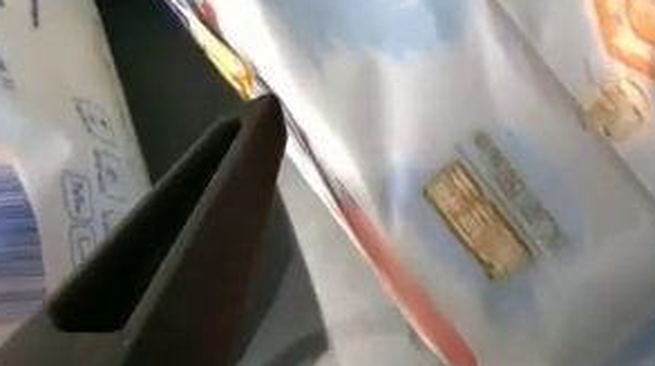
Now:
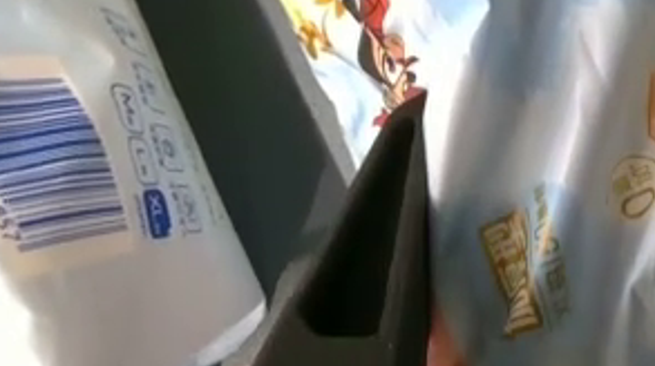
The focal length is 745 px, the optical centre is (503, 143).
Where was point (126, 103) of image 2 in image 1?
[76, 192]
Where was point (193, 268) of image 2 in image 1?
hidden
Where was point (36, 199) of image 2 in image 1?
out of view
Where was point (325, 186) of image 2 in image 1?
[289, 281]
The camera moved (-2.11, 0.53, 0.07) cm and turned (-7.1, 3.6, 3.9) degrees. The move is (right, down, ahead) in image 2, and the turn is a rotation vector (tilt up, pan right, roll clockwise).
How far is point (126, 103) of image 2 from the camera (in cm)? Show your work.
Match in image 1: (76, 192)
Lens distortion: small
With the camera's turn undone = (76, 192) rotated by (7.1, -3.6, -3.9) degrees = (14, 131)
Shift in x = 14 - 126 = -112 px
Pixels from centre = 14 - 503 = -489 px
Depth = (focal length * move right - pixels from centre * move ahead) / shift = (745 * (-2.11) - (-489) * 0.07) / (-112) = (-1571.95 - (-34.23)) / (-112) = -1537.72 / (-112) = 13.7 cm
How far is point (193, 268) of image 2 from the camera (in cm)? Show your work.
Match in image 1: hidden, so can't triangulate
Depth: about 14.4 cm
